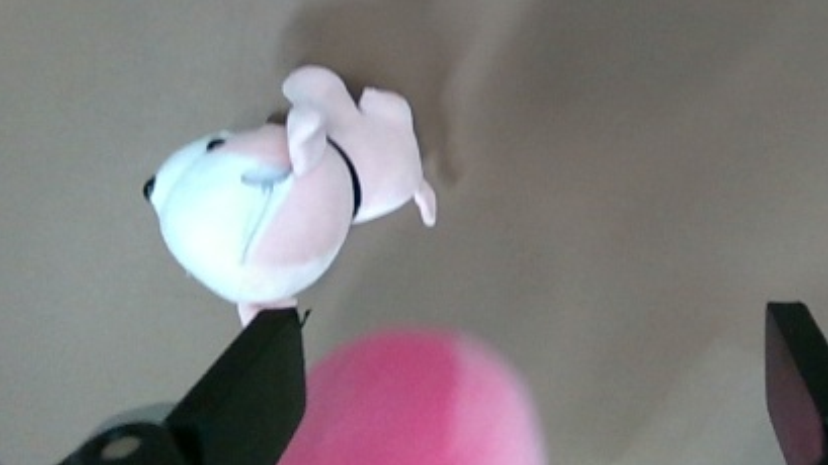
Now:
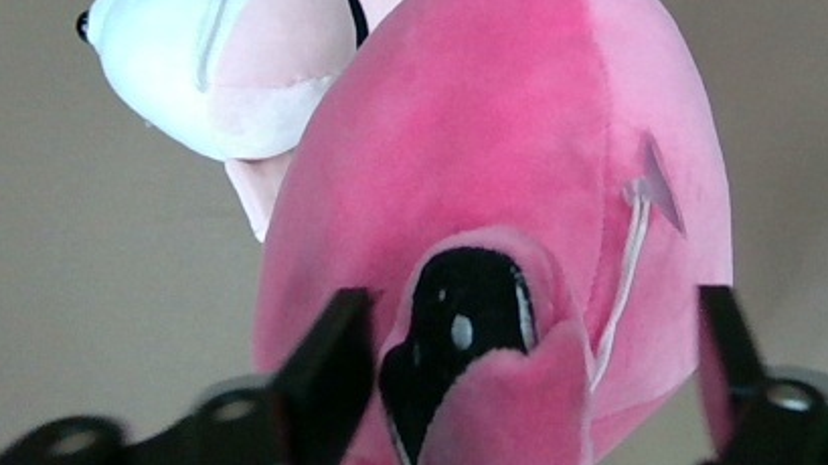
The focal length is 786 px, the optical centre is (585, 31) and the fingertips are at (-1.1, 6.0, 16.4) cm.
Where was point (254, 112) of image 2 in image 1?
[275, 280]
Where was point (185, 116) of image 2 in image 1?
[222, 277]
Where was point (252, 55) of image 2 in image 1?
[281, 241]
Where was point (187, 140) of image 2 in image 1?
[217, 289]
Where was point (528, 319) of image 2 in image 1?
out of view
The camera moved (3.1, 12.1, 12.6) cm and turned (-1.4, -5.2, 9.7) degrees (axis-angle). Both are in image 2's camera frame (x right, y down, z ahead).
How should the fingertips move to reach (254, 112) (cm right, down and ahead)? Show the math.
Match in image 1: (275, 280)
Lens distortion: small
Without the rotation = (275, 280) rotated by (1.4, 5.2, -9.7) degrees = (399, 293)
Shift in y = 293 − 112 = 181 px
Pixels from centre = 293 − 31 = 262 px
Depth = (focal length × move down − pixels from centre × move ahead) / shift = (786 × 12.1 − 262 × 12.6) / 181 = (9510.6 − 3301.2) / 181 = 6209.4 / 181 = 34.3 cm
Right of the camera ≈ -14.6 cm
Down from the camera ≈ 3.6 cm
From the fingertips = (right, down, depth) − fingertips = (-14.6, 3.6, 34.3) − (-1.1, 6.0, 16.4) = (-13.5, -2.4, 17.9) cm
Would the fingertips close on that exact spot? no
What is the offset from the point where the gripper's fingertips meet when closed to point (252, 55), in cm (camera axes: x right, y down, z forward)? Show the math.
Match in image 1: (281, 241)
Lens distortion: small
Without the rotation = (281, 241) rotated by (1.4, 5.2, -9.7) degrees = (398, 256)
Shift in y = 256 − 55 = 201 px
Pixels from centre = 256 − 31 = 225 px
Depth = (focal length × move down − pixels from centre × move ahead) / shift = (786 × 12.1 − 225 × 12.6) / 201 = (9510.6 − 2835) / 201 = 6675.6 / 201 = 33.2 cm
Right of the camera = (x − centre x) × depth / focal length = (252 − 585) × 33.2 / 786 = -14.1 cm
Down from the camera = (y − centre y) × depth / focal length = (55 − 31) × 33.2 / 786 = 1.0 cm
From the fingertips = (right, down, depth) − fingertips = (-14.1, 1.0, 33.2) − (-1.1, 6.0, 16.4) = (-13.0, -5.0, 16.8) cm
Would the fingertips close on that exact spot? no
